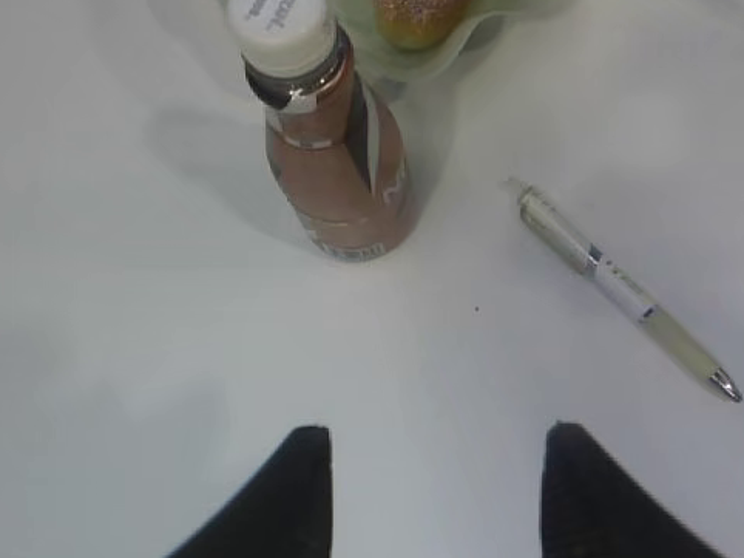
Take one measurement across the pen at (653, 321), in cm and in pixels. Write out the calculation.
Real size ≈ 14.3 cm
Opposite edges: (515, 191), (739, 402)
Size in the image = √((739 − 515)² + (402 − 191)²) = 308 px
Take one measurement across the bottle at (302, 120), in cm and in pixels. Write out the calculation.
Real size ≈ 4.5 cm
Opposite edges: (265, 141), (367, 85)
Size in the image = √((367 − 265)² + (141 − 85)²) = 116 px
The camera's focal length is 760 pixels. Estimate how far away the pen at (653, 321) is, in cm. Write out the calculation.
Distance = focal length × real size / size in the image = 760 × 14.3 / 308 = 35.3 cm
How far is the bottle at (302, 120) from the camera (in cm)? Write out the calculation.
Distance = focal length × real size / size in the image = 760 × 4.5 / 116 = 29.5 cm
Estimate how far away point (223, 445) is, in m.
0.360
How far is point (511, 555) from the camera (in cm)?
33.3
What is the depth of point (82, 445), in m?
0.366
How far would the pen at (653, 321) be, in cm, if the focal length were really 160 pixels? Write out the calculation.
Distance = focal length × real size / size in the image = 160 × 14.3 / 308 = 7.4 cm
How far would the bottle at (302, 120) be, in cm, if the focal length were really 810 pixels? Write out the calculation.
Distance = focal length × real size / size in the image = 810 × 4.5 / 116 = 31.4 cm
